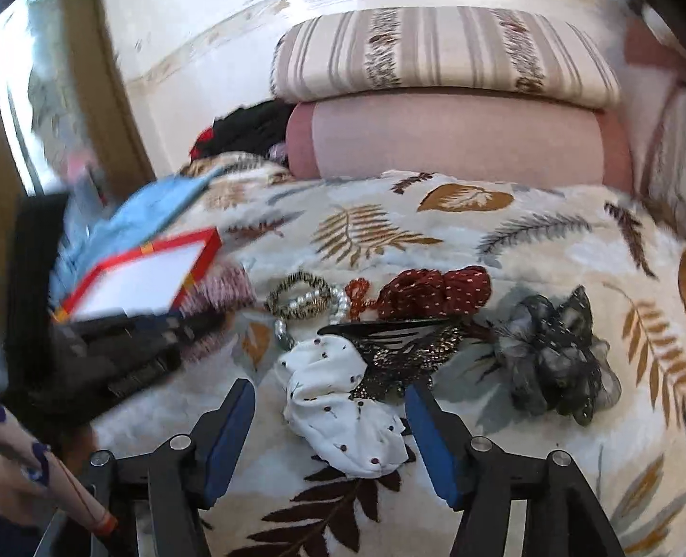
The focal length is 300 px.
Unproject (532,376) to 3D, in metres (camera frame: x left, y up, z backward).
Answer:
(-0.112, -0.054, -0.140)

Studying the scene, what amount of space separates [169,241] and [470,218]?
441mm

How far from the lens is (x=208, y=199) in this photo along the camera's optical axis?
0.60 meters

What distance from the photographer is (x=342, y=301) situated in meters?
0.26

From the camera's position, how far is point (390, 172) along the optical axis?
1.875 ft

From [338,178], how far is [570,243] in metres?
0.44

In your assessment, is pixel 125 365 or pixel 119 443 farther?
pixel 119 443

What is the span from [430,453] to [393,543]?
82mm

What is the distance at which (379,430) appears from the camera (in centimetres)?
13.0

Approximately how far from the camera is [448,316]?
19.2cm

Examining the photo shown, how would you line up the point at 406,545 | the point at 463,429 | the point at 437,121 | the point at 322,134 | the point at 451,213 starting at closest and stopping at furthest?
the point at 463,429 → the point at 406,545 → the point at 451,213 → the point at 437,121 → the point at 322,134

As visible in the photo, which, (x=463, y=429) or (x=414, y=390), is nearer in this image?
(x=463, y=429)

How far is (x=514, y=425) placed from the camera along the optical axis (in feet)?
0.47

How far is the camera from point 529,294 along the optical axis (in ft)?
0.77

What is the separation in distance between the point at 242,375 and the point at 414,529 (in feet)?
0.55

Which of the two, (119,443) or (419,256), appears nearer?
(119,443)

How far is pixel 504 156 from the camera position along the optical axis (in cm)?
47.0

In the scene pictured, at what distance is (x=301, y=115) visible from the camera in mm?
619

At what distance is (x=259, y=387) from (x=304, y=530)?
0.11 meters

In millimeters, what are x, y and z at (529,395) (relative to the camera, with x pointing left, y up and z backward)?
(-113, -66, -139)

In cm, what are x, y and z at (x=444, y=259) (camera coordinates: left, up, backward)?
(-10.5, 2.1, -29.2)

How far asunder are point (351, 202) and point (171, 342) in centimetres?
37.3

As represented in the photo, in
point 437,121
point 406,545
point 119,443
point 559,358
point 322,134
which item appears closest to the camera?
point 406,545
